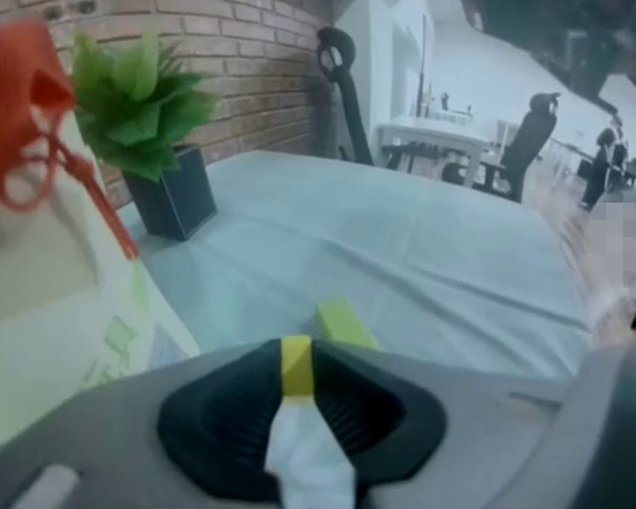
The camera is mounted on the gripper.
Which of the two, the yellow block near 297,367 or the green block near 342,325, is further from the camera? Answer in JSON.
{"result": "green block"}
If I'm looking through this camera, how far away is the surface at 418,227 (mm)? Answer in JSON.
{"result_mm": 315}
Where along the depth axis is the surface at 369,230, counting from the camera (mm)? Answer in JSON.
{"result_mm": 309}
Find which of the surface at 324,328 and the surface at 193,139 lies farther from the camera. Answer in JSON.
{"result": "surface at 193,139"}
